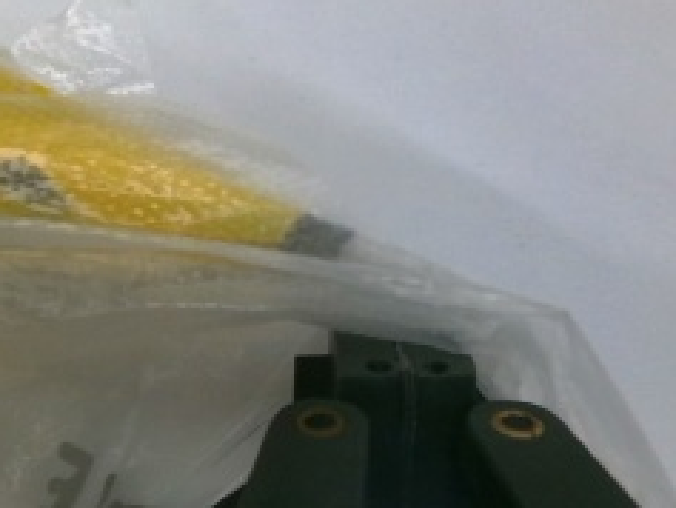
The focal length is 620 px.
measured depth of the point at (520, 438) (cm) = 7.2
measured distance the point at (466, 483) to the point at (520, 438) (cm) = 1.0
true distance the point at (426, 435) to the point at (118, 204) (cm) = 8.4
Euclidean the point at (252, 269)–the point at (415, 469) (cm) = 5.3
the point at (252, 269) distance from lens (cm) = 12.1
